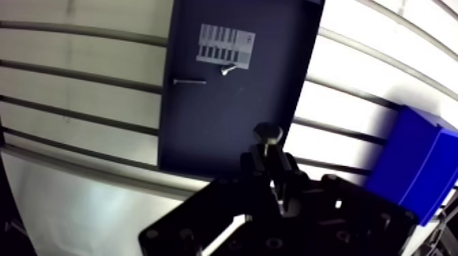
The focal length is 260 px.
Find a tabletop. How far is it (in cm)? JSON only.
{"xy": [82, 74], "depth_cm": 25.6}
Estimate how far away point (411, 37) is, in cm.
22.8
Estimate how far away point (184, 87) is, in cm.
25.4
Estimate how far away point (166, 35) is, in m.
0.23
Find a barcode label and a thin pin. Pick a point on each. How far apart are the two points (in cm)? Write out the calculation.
Barcode label: at (225, 45), depth ~ 23.5 cm
Thin pin: at (189, 82), depth ~ 24.6 cm
Gap in the image plane ~ 4.8 cm
Depth gap = 24.6 - 23.5 = 1.1 cm
Distance = sqrt(gap in the image plane**2 + depth gap**2) = sqrt(4.8**2 + 1.1**2) = 4.9 cm
